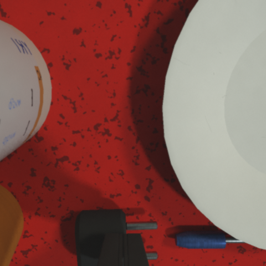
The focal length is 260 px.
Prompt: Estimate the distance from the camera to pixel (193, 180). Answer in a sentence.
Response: Pixel (193, 180) is at a depth of 125 mm.

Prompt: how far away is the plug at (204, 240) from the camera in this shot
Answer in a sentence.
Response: The camera is separated from the plug at (204, 240) by 145 mm.

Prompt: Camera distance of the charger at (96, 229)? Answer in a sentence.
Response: The charger at (96, 229) appears at a camera distance of 129 mm.

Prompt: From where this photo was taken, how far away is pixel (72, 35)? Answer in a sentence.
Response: As far as I can tell, pixel (72, 35) is 125 mm from the camera.

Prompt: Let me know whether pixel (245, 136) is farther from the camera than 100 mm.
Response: yes

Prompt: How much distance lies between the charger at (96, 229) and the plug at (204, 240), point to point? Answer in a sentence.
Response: The Euclidean distance from the charger at (96, 229) to the plug at (204, 240) measures 61 mm.

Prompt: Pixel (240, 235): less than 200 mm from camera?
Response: yes

